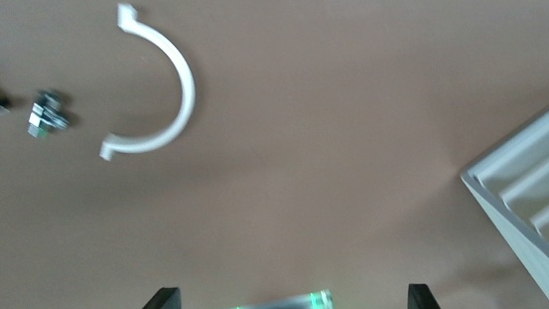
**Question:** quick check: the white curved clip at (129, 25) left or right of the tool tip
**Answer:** left

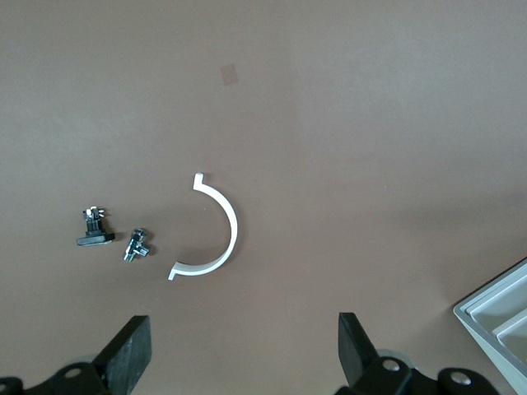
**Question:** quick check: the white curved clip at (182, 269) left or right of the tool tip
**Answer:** left

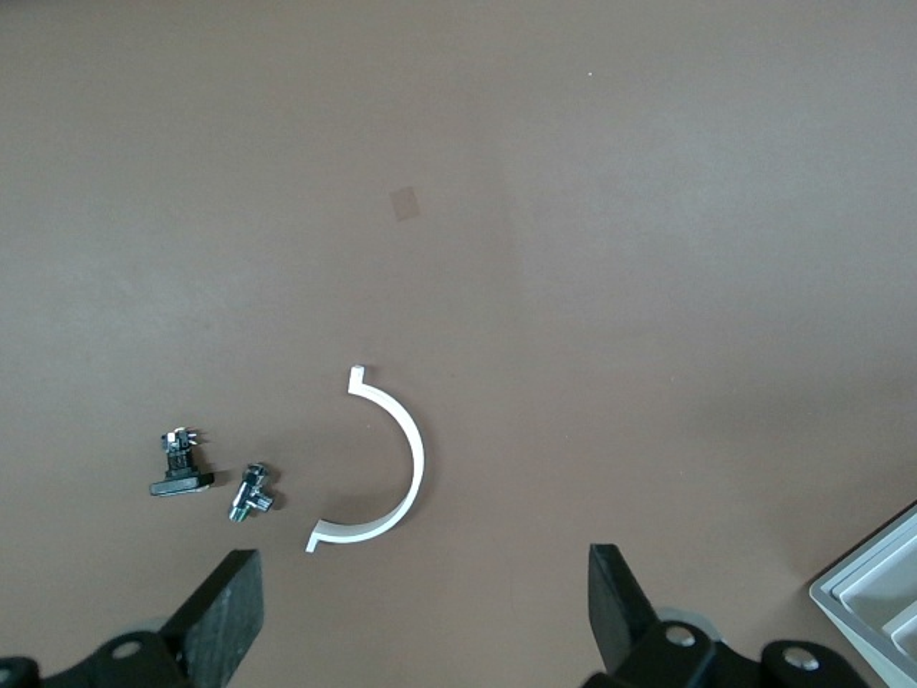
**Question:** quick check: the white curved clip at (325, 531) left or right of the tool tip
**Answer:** left

